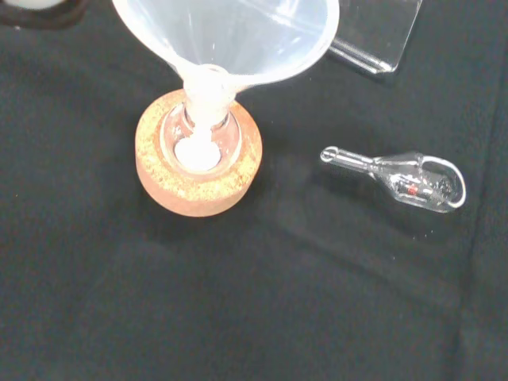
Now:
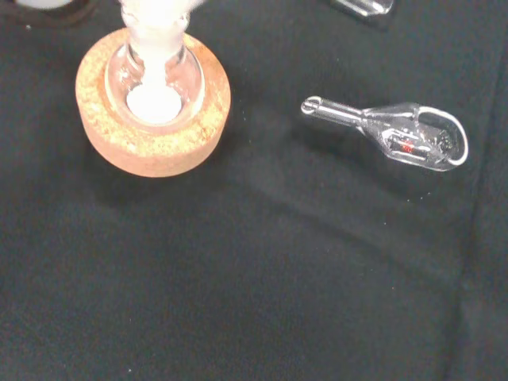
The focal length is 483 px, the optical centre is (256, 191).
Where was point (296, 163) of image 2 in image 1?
[316, 204]
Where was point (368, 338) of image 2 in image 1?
[380, 360]
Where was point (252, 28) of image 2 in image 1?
[277, 86]
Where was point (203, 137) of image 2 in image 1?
[240, 184]
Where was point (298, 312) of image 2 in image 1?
[320, 336]
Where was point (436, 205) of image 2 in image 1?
[438, 242]
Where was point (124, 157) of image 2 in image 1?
[173, 201]
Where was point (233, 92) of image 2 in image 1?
[264, 144]
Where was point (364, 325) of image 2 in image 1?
[376, 348]
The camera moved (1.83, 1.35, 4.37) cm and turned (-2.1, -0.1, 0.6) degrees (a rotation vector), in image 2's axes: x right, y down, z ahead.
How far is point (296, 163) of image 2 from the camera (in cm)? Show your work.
In image 1: (316, 204)
Lens distortion: small
With the camera's turn undone = (316, 204) rotated by (2.1, 0.1, -0.6) degrees = (317, 186)
Shift in y = 186 − 163 = 23 px
Pixels from centre = 186 − 191 = -5 px
Depth = (focal length × move down − pixels from centre × move ahead) / shift = (483 × 1.35 − (-5) × 4.37) / 23 = (652.05 − (-21.85)) / 23 = 673.9 / 23 = 29.3 cm
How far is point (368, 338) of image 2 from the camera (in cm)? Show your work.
In image 1: (380, 360)
Lens distortion: small
With the camera's turn undone = (380, 360) rotated by (2.1, 0.1, -0.6) degrees = (381, 339)
Shift in x = 381 − 368 = 13 px
Pixels from centre = 381 − 256 = 125 px
Depth = (focal length × move right − pixels from centre × move ahead) / shift = (483 × 1.83 − 125 × 4.37) / 13 = (883.89 − 546.25) / 13 = 337.64 / 13 = 26.0 cm
